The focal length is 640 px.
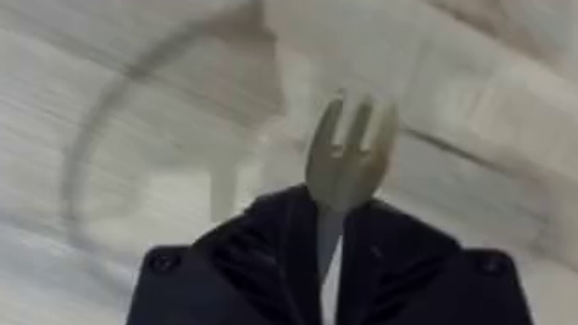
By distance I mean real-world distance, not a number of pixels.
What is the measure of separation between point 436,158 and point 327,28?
3.49 inches

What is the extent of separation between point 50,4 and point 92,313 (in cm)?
15.3

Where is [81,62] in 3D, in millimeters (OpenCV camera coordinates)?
(-95, -46, 301)

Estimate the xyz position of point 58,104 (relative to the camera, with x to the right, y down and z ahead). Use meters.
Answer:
(-0.107, -0.027, 0.305)

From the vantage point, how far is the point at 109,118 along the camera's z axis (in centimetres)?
30.9

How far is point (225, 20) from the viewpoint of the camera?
0.303 meters

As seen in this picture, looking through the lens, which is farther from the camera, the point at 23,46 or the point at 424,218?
the point at 424,218

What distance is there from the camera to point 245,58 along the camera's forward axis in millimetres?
309

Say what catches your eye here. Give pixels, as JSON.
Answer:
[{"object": "pale wooden fork", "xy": [348, 155]}]

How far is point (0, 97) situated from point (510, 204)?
0.856ft

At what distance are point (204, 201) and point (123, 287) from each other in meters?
0.061

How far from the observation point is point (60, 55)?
300 mm

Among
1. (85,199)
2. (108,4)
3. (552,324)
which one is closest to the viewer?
(108,4)

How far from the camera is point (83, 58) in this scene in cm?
30.1

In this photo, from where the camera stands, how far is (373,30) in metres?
0.312

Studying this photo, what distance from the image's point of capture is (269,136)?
1.049 ft

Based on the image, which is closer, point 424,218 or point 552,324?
point 424,218

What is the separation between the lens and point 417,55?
0.318m
